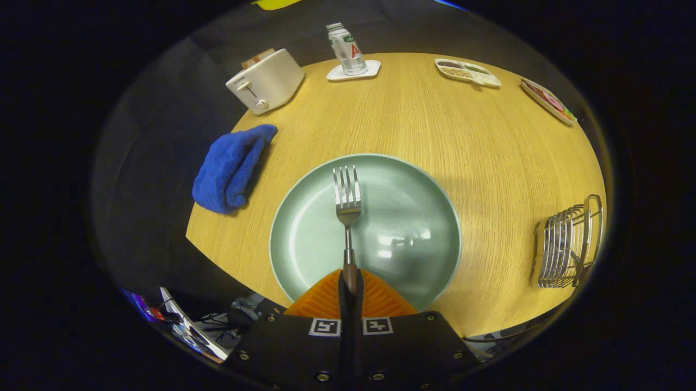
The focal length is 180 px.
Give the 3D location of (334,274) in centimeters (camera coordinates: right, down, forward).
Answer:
(-1.6, 7.1, 13.1)

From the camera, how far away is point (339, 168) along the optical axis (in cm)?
20.2

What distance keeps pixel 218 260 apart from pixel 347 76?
534mm

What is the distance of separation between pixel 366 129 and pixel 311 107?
0.162 m

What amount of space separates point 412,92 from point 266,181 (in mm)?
320

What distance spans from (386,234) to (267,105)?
40.3cm

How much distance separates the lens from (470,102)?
0.694 feet

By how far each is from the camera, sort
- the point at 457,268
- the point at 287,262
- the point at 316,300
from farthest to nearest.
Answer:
1. the point at 287,262
2. the point at 457,268
3. the point at 316,300

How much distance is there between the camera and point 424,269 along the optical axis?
0.144 m

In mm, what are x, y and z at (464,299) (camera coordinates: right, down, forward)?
(114, 119, 121)

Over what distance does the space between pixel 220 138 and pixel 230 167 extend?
0.359ft

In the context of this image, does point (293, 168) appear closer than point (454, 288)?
No

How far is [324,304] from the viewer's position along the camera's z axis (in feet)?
0.287

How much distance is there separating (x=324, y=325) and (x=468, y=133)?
0.284m

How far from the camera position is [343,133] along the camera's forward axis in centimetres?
25.3

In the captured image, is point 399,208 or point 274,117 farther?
point 274,117

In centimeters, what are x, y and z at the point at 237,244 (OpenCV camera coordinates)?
(-18.9, 8.5, 23.1)

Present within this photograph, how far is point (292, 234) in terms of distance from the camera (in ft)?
0.633

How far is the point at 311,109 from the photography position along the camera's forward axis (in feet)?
1.008

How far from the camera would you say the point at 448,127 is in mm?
207

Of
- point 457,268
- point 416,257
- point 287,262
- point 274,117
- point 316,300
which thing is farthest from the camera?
point 274,117

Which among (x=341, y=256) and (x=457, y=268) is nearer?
(x=457, y=268)

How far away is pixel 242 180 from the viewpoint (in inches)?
9.07
